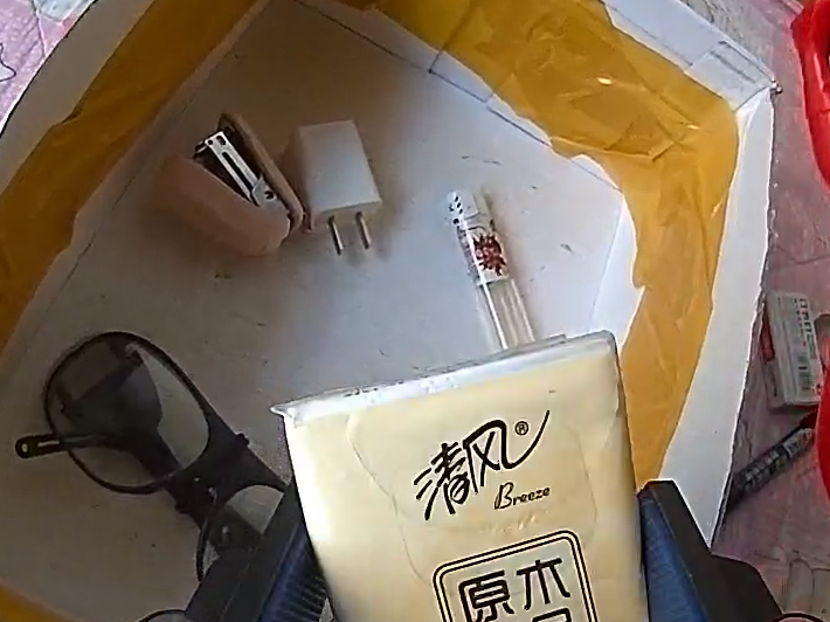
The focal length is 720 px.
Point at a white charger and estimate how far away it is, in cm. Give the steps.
Position in the image: (331, 171)
Edge pixels: (301, 198), (372, 174)
Apparent span = sqrt((372 - 301)^2 + (198 - 174)^2) = 75 px
True span ≈ 3.2 cm
Depth = focal length * true span / apparent span = 720 * 3.2 / 75 = 30.7 cm
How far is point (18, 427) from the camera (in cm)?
21.7
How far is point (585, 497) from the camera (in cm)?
10.6
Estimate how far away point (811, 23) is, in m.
0.111
